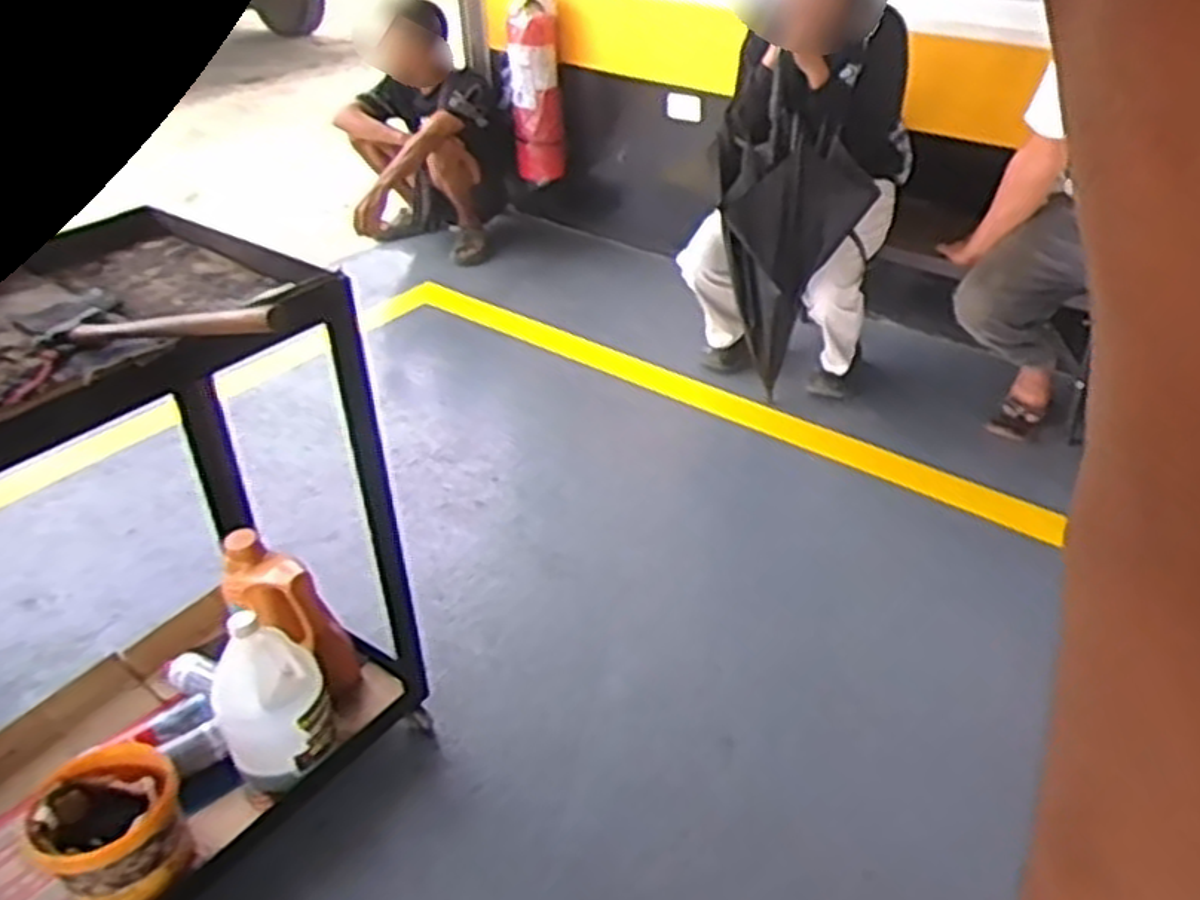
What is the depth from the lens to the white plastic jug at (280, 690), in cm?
141.8
